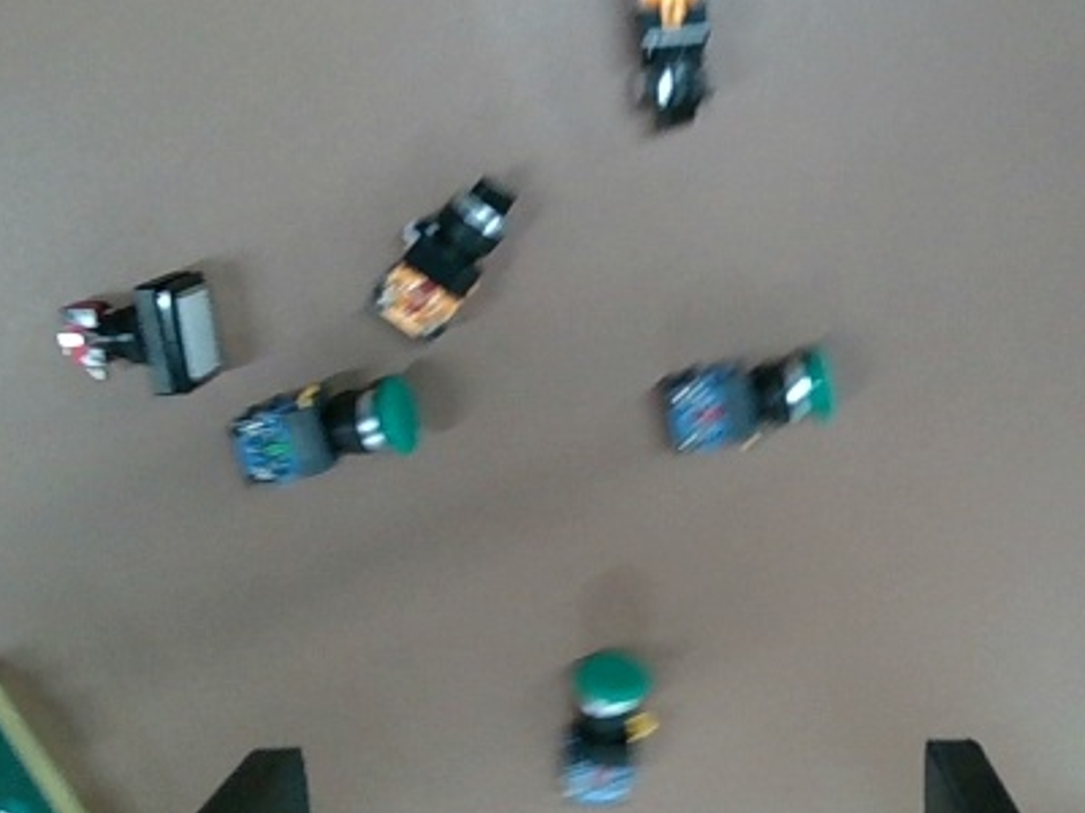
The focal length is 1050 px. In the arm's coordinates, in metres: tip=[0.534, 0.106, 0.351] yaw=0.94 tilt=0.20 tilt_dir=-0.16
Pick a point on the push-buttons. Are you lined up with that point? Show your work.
Push-buttons: at (733, 402)
Going straight down, the gripper lands at: (587, 293)
Gap right in the picture ≈ 0.066 m
Gap up in the picture ≈ -0.050 m
Picture right, in the arm's axes = (cos(yaw), sin(yaw)) = (cos(0.94), sin(0.94)) = (0.590, 0.808)
Picture up, in the arm's axes = (-sin(yaw), cos(yaw)) = (-0.808, 0.590)
Move = gap right × picture right + gap up × picture up = 0.066 × (0.590, 0.808) + (-0.050) × (-0.808, 0.590) = (0.079, 0.024) m
Target = tip + move = (0.534, 0.106) + (0.079, 0.024) = (0.613, 0.130) m
Length of the move = √(0.079² + 0.024²) = 0.083 m
Lined up (within 0.02 m)? 0.083 ≥ 0.02, so no
